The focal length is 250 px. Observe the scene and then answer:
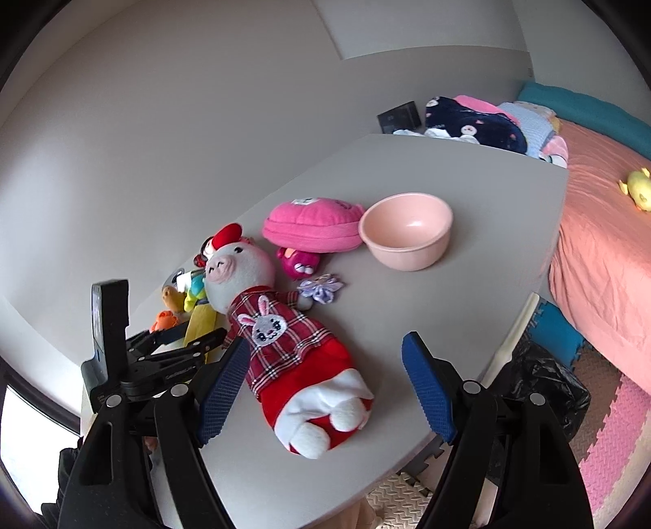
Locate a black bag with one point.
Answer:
(541, 387)

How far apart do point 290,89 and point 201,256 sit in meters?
0.389

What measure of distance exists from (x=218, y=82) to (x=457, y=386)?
544 mm

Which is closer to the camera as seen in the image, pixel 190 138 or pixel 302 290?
pixel 302 290

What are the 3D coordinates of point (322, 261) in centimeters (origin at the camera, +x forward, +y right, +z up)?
(29.5, -0.5, 1.5)

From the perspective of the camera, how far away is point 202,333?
10.34 inches

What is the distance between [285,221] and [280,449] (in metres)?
0.218

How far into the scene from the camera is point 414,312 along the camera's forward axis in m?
0.204

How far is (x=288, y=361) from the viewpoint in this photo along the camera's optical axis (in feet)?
0.662

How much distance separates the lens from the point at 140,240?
38.9 cm

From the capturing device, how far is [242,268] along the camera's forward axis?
24.6 centimetres

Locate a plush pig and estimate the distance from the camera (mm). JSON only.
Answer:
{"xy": [285, 338], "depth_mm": 214}

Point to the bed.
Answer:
[602,252]

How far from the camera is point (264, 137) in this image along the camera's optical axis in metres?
0.446

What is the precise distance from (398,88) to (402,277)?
63.3cm

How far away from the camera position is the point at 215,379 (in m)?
0.080

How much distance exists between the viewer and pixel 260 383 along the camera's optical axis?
7.45 inches

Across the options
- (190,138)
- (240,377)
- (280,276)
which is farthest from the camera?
(190,138)

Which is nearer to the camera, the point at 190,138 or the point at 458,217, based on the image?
the point at 458,217

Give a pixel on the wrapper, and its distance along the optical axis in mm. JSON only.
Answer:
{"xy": [199, 322], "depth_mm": 275}

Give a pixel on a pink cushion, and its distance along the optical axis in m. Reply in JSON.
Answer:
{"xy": [313, 222], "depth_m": 0.241}

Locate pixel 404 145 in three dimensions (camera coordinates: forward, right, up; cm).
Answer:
(44.9, 16.2, 26.6)
